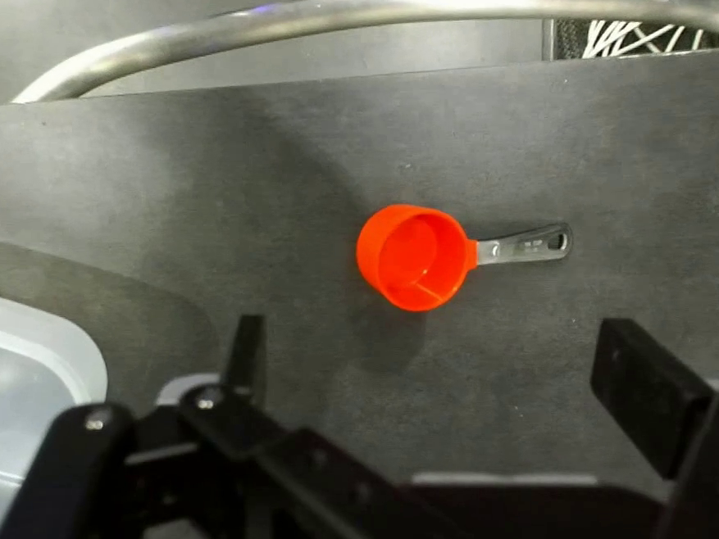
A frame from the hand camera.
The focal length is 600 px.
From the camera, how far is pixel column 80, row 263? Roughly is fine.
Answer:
35 cm.
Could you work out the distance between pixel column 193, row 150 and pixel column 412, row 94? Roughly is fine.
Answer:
12 cm.
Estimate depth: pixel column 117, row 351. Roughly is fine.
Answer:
36 cm.
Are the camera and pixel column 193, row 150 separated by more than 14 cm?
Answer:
Yep.
